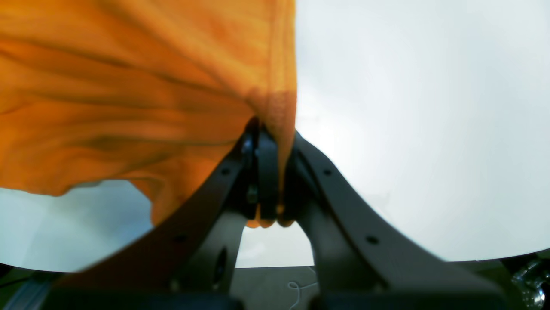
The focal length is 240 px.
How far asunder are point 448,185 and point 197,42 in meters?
0.24

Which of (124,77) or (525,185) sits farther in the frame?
(525,185)

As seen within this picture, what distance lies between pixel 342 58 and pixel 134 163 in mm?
176

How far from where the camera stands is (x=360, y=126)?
0.20 metres

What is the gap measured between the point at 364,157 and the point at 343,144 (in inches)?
0.90

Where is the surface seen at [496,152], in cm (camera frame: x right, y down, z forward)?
(20.0, -0.3, 21.1)

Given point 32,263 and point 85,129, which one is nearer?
point 85,129

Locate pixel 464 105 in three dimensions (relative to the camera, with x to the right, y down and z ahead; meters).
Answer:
(0.159, -0.042, 0.196)

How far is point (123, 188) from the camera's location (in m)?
0.21

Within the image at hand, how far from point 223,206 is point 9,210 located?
28.6 cm

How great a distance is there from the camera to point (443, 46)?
180 millimetres

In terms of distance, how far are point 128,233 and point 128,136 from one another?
0.12m

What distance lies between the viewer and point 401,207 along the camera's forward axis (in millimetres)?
230

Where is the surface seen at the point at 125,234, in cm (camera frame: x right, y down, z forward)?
(-14.9, 7.8, 23.2)

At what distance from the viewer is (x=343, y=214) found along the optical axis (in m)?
0.07

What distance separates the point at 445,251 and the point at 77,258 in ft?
1.27

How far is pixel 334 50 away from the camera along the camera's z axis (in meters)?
0.18

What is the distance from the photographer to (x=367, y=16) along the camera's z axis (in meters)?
0.17

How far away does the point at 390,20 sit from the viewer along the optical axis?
0.566ft

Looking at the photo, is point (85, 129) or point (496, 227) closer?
point (85, 129)

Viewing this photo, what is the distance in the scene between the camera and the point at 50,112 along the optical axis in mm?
164
